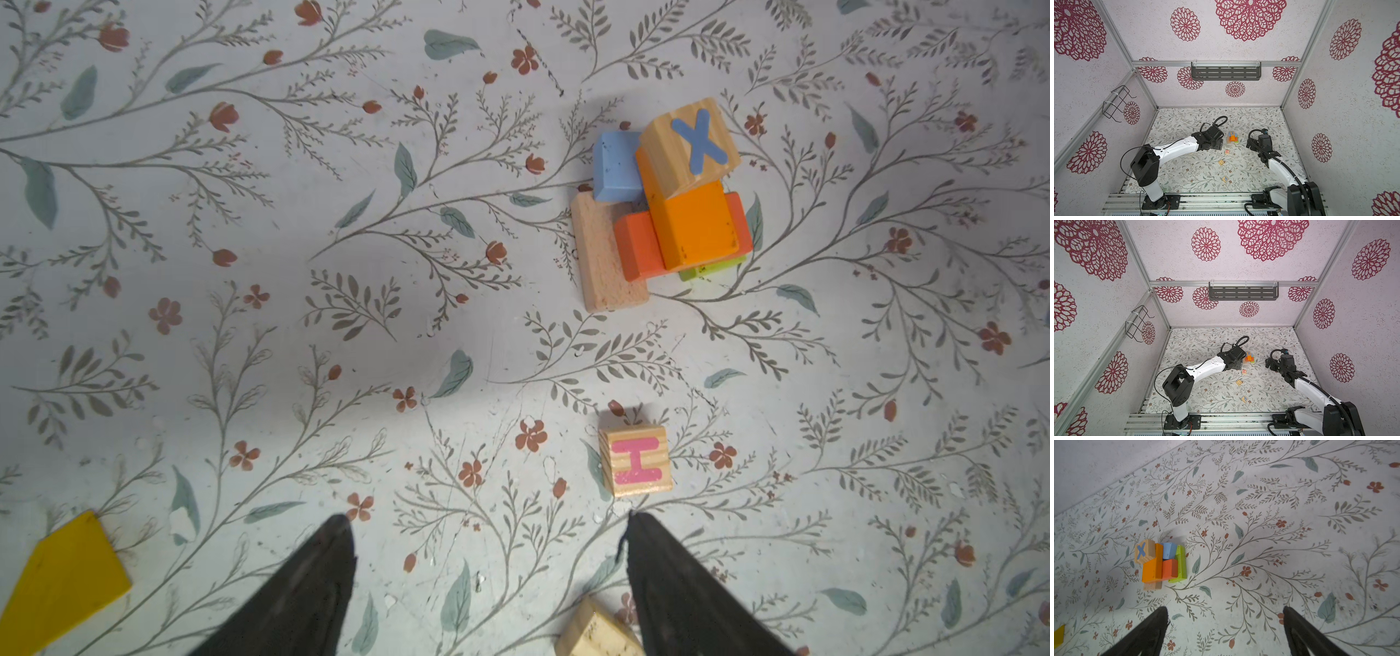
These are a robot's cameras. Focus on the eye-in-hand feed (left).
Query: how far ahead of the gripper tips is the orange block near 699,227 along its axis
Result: 10.3 cm
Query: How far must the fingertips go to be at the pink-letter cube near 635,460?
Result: 11.3 cm
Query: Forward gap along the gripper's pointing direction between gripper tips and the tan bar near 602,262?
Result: 12.3 cm
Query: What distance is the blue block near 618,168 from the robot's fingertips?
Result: 16.3 cm
